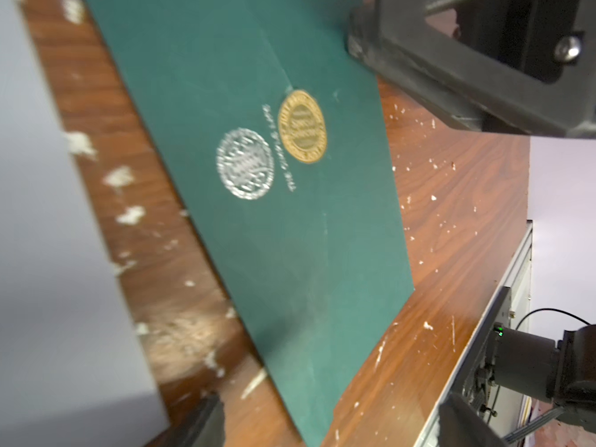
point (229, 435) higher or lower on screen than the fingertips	lower
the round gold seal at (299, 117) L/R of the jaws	left
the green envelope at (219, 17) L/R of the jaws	left
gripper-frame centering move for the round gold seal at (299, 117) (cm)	left by 1, then up by 7
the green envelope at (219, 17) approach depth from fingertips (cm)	4
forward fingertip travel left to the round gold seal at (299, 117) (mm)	53
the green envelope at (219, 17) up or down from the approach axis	up
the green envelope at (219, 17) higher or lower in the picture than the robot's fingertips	higher
